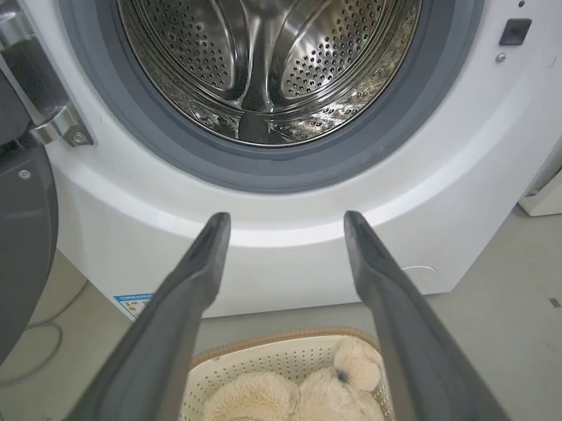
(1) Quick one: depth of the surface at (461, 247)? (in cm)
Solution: 43.1 cm
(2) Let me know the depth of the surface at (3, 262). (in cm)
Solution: 24.9 cm
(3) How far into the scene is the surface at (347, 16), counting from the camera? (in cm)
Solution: 54.8 cm
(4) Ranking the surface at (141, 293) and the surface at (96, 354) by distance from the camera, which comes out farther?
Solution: the surface at (96, 354)
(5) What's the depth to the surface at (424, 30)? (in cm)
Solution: 26.8 cm
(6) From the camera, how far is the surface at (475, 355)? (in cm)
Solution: 48.6 cm
